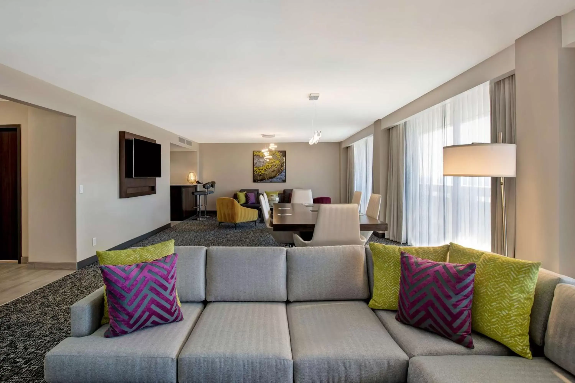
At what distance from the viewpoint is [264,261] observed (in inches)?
81.1

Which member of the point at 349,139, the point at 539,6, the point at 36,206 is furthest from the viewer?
the point at 349,139

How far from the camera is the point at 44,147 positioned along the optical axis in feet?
13.7

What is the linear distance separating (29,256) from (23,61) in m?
2.69

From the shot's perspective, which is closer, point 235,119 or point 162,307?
point 162,307

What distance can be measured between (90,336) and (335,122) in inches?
225

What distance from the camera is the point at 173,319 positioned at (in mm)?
1718

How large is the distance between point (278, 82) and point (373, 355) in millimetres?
3074

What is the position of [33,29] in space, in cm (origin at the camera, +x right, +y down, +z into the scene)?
(-191, -122, 234)

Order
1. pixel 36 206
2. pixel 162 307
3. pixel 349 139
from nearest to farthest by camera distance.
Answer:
pixel 162 307
pixel 36 206
pixel 349 139

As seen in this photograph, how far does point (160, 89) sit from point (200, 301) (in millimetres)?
3013

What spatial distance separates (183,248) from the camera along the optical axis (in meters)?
2.11

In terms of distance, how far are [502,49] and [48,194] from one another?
5490 millimetres

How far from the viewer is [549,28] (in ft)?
7.41

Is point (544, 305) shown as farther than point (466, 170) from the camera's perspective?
No

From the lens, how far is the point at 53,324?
2570 millimetres

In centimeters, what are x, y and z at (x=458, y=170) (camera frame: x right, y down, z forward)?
(125, -15, 226)

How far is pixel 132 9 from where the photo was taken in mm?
2055

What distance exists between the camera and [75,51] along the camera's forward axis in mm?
2750

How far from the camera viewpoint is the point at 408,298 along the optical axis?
1.69 meters

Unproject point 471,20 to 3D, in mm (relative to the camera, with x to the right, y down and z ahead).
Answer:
(1328, -1234, 2244)

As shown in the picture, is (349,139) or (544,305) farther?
(349,139)

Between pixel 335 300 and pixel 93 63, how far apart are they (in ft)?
10.3
